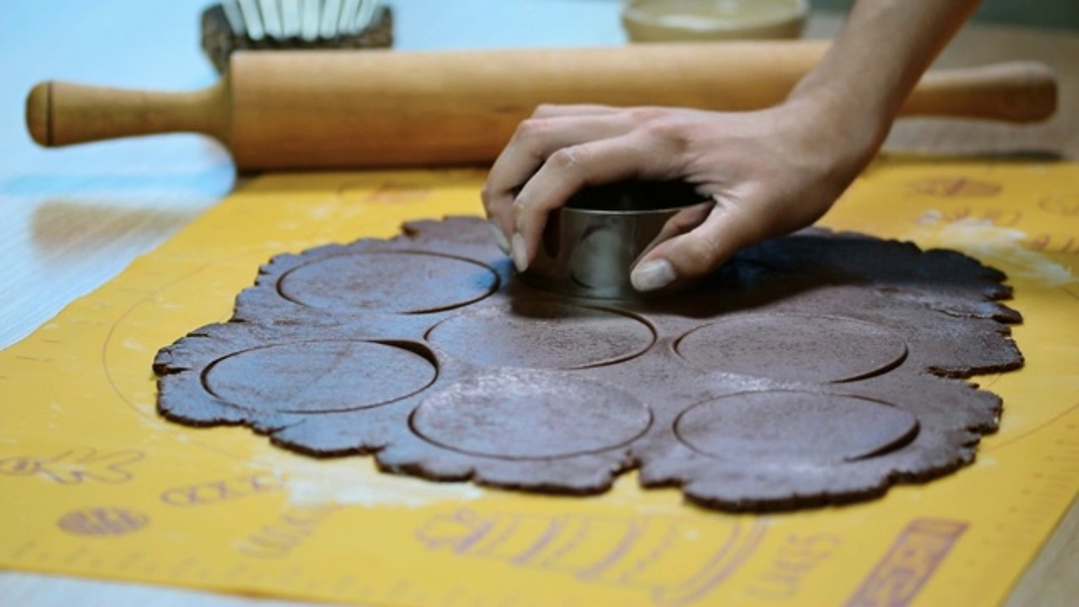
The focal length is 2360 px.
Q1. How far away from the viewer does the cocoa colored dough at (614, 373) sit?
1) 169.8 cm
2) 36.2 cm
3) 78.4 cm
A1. 3

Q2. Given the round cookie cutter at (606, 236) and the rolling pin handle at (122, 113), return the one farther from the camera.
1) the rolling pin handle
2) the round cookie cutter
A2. 1

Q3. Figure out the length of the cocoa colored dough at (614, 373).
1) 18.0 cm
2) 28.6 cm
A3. 2

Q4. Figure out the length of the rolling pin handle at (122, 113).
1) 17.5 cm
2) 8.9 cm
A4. 2

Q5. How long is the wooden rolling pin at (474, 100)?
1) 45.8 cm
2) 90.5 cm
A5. 1

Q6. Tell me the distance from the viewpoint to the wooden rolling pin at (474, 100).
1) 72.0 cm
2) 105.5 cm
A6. 2

